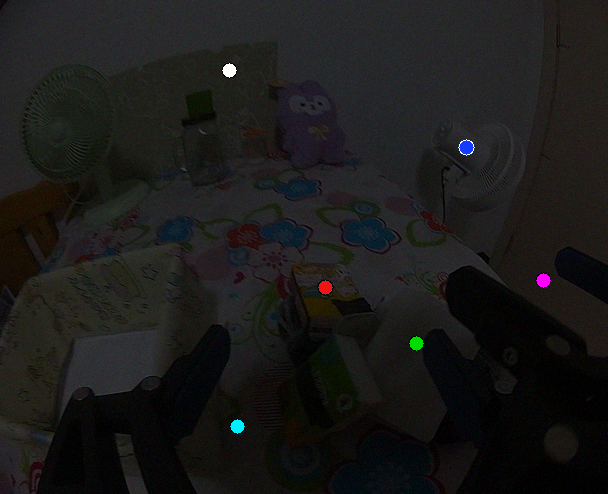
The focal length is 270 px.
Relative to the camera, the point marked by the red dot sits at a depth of 20.1 cm.
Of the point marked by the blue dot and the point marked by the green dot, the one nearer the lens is the point marked by the green dot.
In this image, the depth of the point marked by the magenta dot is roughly 85.1 cm.
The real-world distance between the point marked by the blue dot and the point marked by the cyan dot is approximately 74.9 cm.
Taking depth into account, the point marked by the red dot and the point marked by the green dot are 7.9 cm apart.
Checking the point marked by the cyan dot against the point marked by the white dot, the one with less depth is the point marked by the cyan dot.
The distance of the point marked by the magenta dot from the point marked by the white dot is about 138.6 cm.
